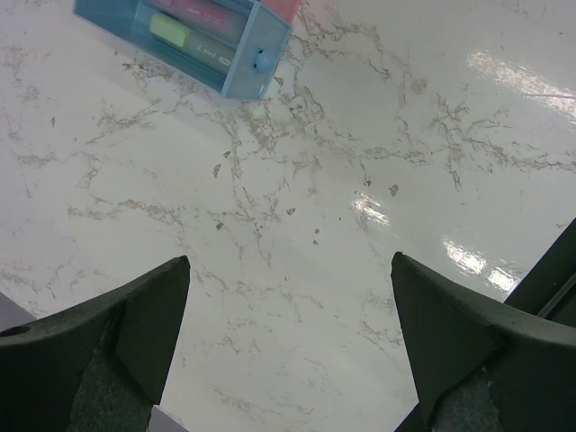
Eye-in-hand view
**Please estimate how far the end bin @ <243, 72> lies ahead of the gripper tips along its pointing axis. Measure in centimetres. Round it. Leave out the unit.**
19

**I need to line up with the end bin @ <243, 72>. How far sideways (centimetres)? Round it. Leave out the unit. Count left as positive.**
+4

